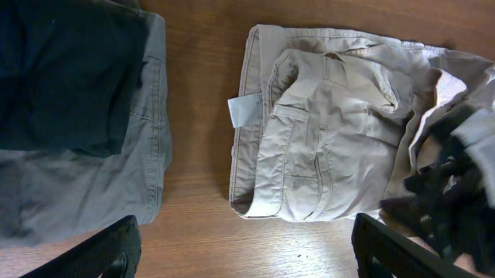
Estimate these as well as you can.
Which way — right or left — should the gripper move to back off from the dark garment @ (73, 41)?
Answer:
right
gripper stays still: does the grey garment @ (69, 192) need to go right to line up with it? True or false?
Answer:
true
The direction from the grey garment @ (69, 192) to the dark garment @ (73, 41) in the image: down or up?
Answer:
up
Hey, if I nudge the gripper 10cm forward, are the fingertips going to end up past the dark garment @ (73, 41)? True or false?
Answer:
false
